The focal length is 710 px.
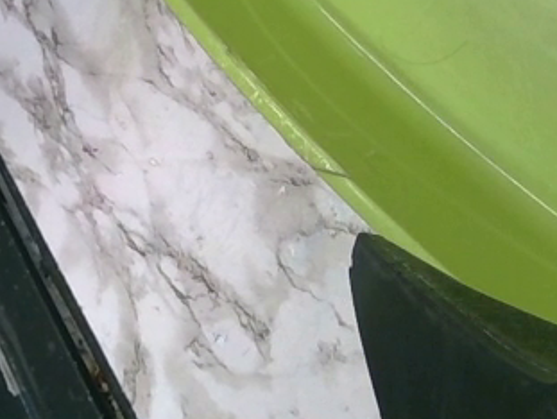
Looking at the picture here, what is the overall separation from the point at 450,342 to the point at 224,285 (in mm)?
306

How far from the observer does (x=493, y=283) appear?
0.26m

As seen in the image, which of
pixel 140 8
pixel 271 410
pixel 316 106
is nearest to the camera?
pixel 316 106

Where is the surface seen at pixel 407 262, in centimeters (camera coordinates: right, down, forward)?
(2.2, 0.9, 12.9)

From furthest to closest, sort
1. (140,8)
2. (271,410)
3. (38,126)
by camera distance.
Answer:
(38,126)
(140,8)
(271,410)

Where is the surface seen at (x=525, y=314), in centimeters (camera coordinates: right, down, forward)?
(3.4, 1.5, 10.6)

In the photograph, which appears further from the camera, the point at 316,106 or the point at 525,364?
the point at 316,106

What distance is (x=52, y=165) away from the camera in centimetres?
47.9

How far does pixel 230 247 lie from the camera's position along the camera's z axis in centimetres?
39.9

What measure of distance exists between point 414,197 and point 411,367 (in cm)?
17.6

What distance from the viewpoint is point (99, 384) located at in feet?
1.53

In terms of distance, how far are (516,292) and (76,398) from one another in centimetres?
31.9

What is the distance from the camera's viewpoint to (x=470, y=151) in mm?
317

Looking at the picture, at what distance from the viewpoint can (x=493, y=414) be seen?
90 millimetres

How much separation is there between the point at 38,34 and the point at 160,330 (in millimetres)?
230

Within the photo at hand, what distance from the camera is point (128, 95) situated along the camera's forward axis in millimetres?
437

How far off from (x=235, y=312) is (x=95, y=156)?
0.475ft

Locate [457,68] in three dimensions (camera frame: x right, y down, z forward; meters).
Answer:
(0.078, -0.063, 0.323)

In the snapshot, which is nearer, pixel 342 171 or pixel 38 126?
pixel 342 171

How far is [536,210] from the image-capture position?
0.30 metres

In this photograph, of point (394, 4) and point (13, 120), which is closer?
point (394, 4)

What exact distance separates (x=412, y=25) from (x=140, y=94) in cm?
17.8

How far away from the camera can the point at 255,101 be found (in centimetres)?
29.1
